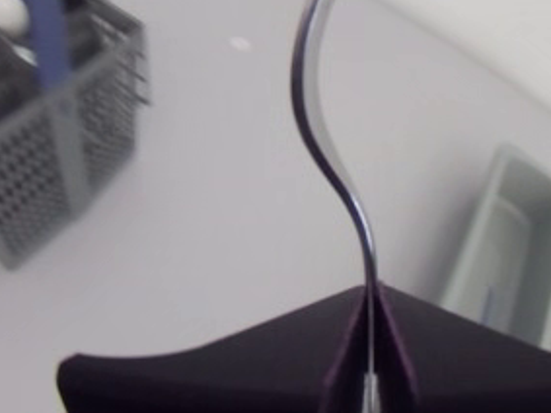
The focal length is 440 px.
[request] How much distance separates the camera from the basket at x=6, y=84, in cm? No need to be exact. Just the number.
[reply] 23
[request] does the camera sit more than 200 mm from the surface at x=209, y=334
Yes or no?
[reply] Yes.
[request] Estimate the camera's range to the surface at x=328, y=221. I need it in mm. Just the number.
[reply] 352
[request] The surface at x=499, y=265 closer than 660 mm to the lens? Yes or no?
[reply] Yes.
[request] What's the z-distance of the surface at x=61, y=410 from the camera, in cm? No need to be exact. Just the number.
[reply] 23
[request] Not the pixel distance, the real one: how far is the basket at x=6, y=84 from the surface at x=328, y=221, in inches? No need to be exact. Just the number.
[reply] 10
